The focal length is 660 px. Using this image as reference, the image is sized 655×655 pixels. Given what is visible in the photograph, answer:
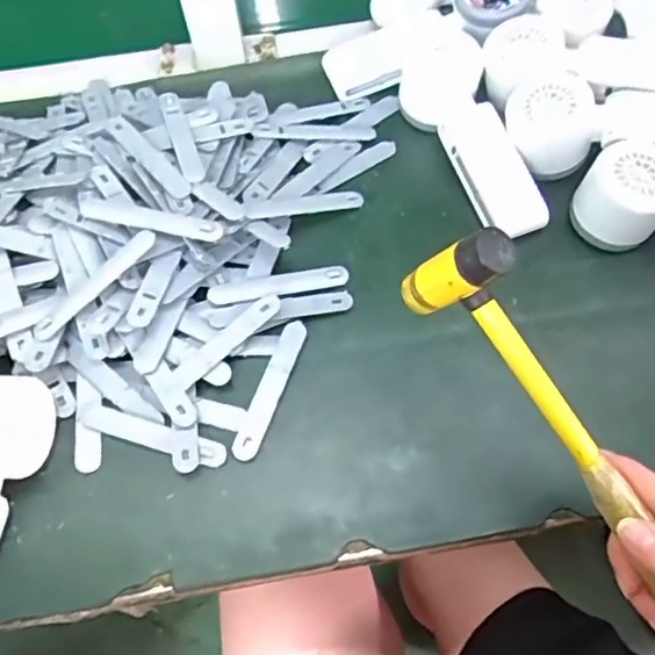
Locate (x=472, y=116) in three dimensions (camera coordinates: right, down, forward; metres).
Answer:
(0.107, -0.155, 0.484)

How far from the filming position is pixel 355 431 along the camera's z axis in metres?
0.408

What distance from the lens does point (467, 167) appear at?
0.475 m

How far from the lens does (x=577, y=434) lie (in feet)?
1.061

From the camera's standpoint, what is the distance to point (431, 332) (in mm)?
439

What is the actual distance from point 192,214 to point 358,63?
19.9 centimetres

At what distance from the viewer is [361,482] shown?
38.6 cm

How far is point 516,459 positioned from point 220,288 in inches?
8.63

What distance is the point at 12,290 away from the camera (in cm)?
42.0

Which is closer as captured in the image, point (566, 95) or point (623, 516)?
point (623, 516)

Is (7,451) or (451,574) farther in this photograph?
(451,574)

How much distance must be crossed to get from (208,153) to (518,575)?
1.480 feet

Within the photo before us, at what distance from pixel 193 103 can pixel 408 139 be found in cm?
16.7

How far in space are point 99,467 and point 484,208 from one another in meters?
0.310

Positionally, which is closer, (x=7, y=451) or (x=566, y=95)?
(x=7, y=451)

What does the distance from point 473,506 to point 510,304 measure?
143mm

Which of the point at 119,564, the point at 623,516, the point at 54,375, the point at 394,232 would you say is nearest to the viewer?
the point at 623,516

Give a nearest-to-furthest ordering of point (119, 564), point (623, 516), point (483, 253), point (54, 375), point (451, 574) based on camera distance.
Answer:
point (483, 253), point (623, 516), point (119, 564), point (54, 375), point (451, 574)

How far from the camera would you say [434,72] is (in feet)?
1.630

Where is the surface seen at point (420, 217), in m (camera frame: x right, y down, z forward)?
(0.069, -0.081, 0.483)

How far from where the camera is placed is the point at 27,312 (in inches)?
16.23

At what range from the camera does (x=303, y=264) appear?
46.0 centimetres

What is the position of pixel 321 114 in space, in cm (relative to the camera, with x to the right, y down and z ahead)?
(-0.5, -17.0, 52.2)
